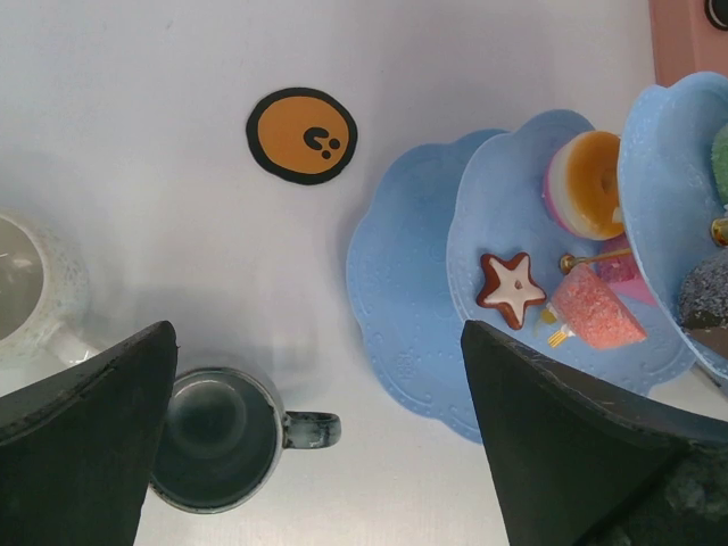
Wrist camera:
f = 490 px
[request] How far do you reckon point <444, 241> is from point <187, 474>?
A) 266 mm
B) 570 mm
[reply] A)
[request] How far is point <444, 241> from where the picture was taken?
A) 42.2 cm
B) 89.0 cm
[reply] A)
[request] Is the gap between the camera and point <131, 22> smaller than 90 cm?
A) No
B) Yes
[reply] B)
